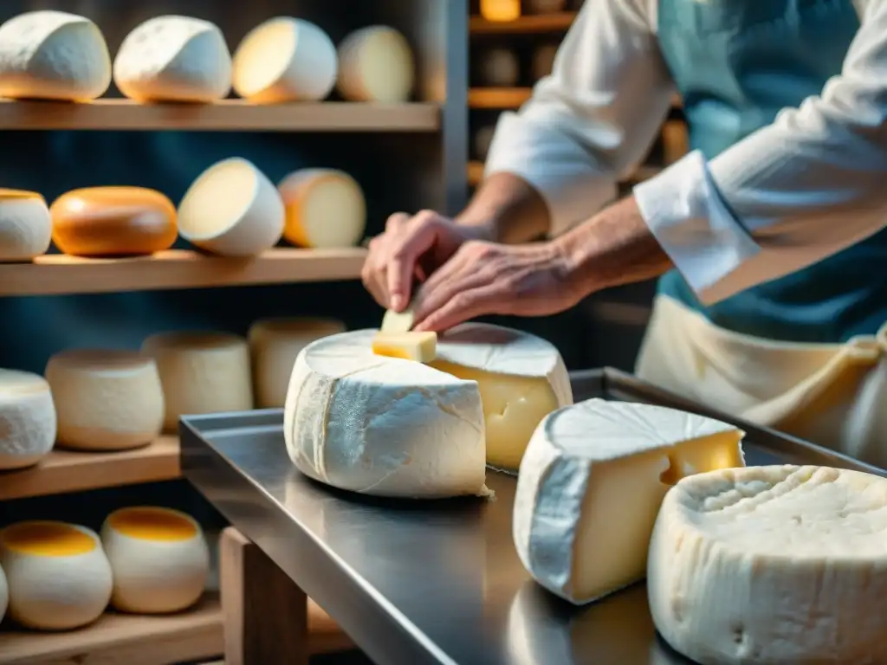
Question: Could you tell me the width of the cheese on table seen at (606, 489)?
Answer: 0.17 meters.

Question: the depth at the shirt cuff seen at (696, 225)?
Answer: 1.68 meters.

Question: How long is the shirt cuff seen at (696, 225)?
Answer: 0.13 meters.

Question: how long is the small round cheese seen at (113, 222)
Answer: 0.14 meters.

